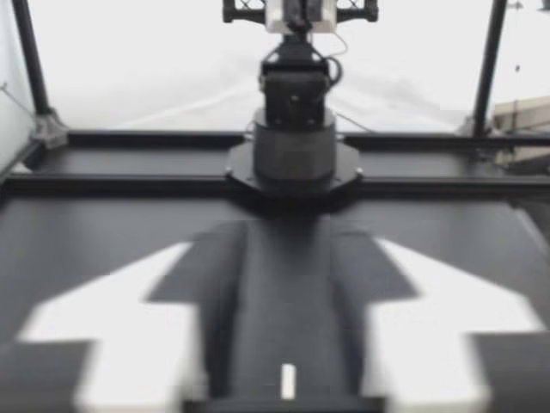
### The spot at pixel 406,204 is how far from the camera, in mm?
771 mm.

### Find the distance between the spot at pixel 322,341 and the camera. (in mm)
530 mm.

### camera to the spot at pixel 502,178 distance pls
(in mm)
804 mm.

### What's the camera depth reading for the spot at pixel 504,108, in mm?
1076 mm.

### From this vantage point, how far off is the spot at pixel 97,202, in mm?
774 mm.

### I'm wondering how far the spot at pixel 504,108 is from the spot at pixel 322,341. (in mm)
742 mm.

### Give me the depth of the spot at pixel 146,169. (in mm)
864 mm.

### how far the spot at pixel 195,90 from the spot at pixel 406,204
(in mm)
535 mm.

